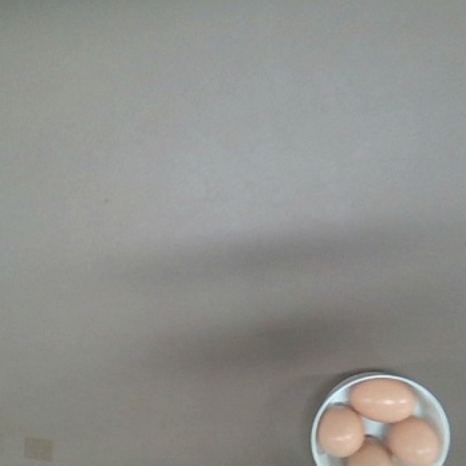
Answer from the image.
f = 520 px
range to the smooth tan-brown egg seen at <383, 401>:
453 mm
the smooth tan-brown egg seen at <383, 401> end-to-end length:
57 mm
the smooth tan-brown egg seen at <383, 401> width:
39 mm
